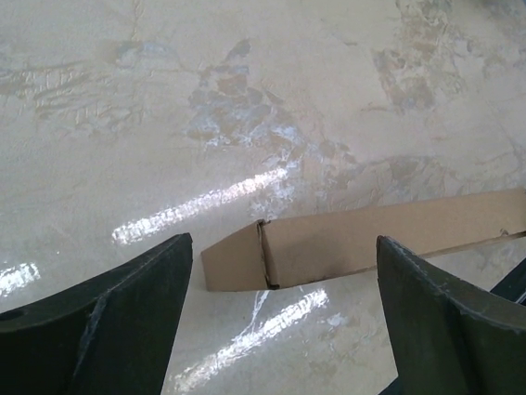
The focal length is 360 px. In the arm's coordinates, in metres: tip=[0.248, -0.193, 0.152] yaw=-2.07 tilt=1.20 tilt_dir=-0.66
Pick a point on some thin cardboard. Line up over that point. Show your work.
Thin cardboard: at (281, 254)
Where the gripper would land: (272, 247)
Gap right in the picture ≈ 0.004 m
Gap up in the picture ≈ -0.003 m
Picture right, in the arm's axes = (cos(yaw), sin(yaw)) = (cos(-2.07), sin(-2.07)) = (-0.479, -0.878)
Picture up, in the arm's axes = (-sin(yaw), cos(yaw)) = (0.878, -0.479)
Move = gap right * picture right + gap up * picture up = 0.004 * (-0.479, -0.878) + (-0.003) * (0.878, -0.479) = (-0.005, -0.002) m
New position = tip + move = (0.248, -0.193) + (-0.005, -0.002) = (0.243, -0.195) m
Distance to move = sqrt((-0.005)^2 + (-0.002)^2) = 0.005 m
Lined up to begin with (within 0.02 m)? 0.005 < 0.02, so yes
